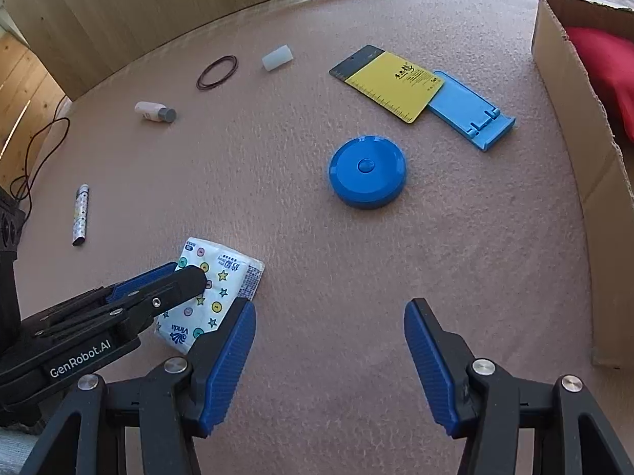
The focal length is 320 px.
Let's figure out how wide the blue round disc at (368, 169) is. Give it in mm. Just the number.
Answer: 50
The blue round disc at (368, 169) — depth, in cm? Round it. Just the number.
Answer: 20
